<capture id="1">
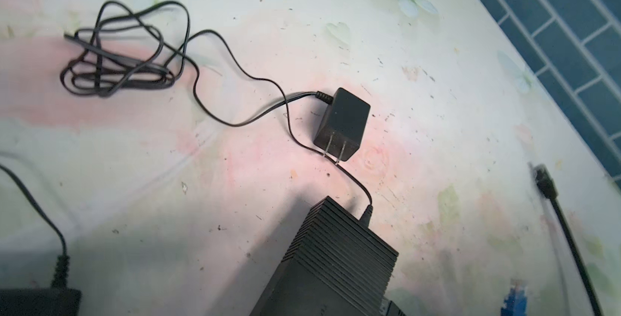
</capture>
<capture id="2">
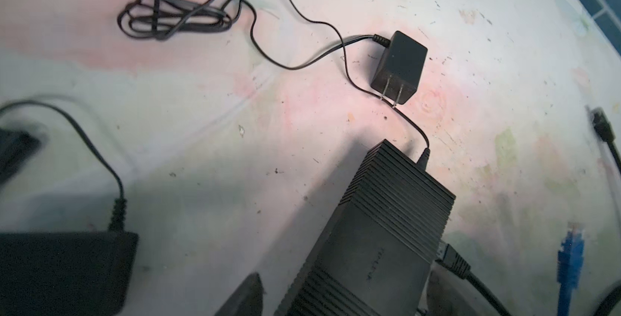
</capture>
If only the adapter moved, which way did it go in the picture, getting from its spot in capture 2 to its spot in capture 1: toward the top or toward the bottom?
toward the bottom
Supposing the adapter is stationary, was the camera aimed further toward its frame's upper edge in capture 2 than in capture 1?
no
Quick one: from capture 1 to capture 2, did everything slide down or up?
up
